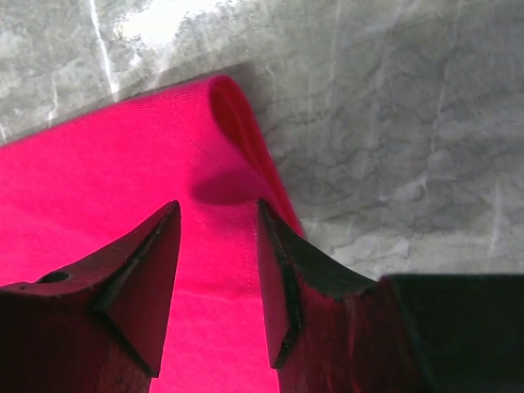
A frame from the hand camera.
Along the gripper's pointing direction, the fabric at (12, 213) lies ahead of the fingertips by 32 mm.
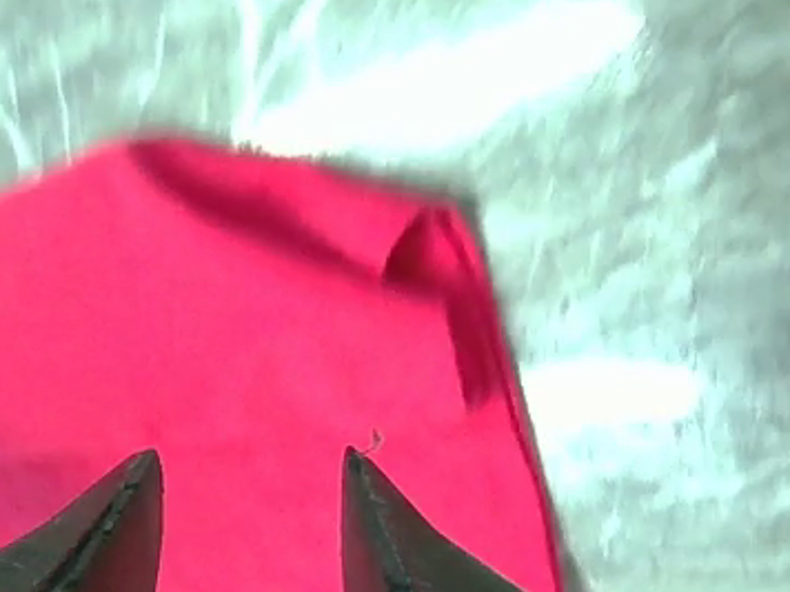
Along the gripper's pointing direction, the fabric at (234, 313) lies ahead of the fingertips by 97 mm.
